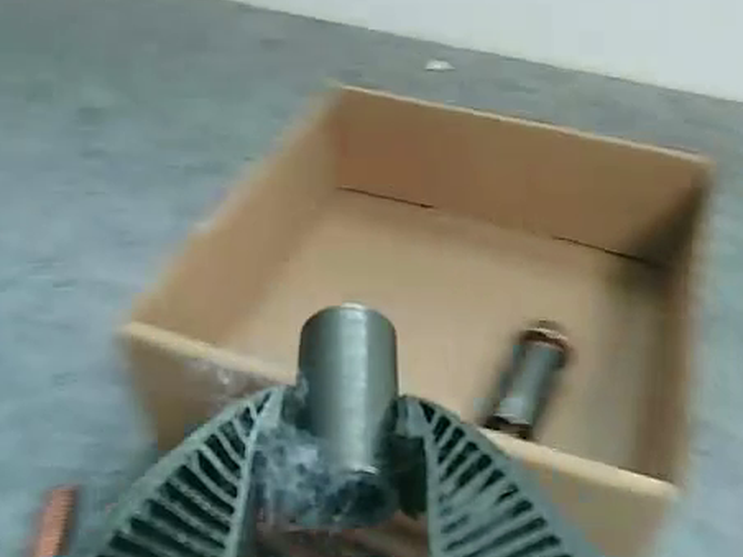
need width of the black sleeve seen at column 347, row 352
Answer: 1.4 centimetres
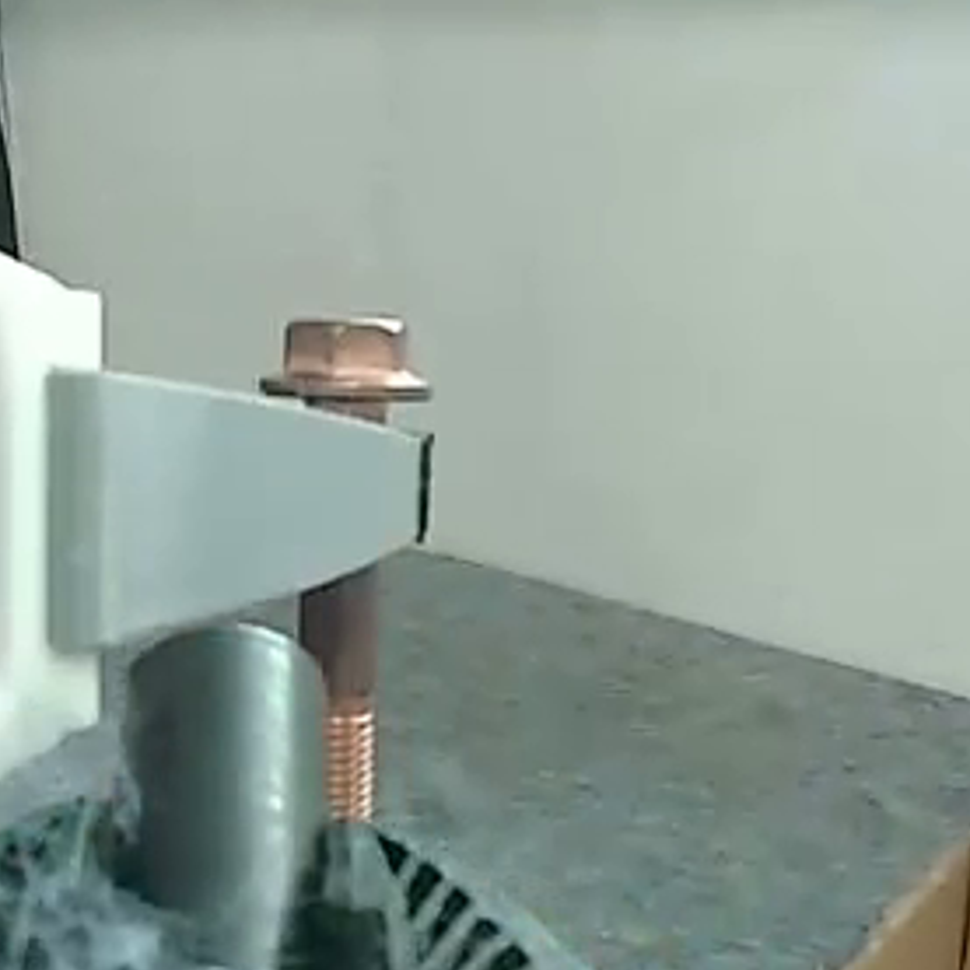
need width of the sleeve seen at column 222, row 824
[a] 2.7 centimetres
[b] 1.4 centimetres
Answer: b
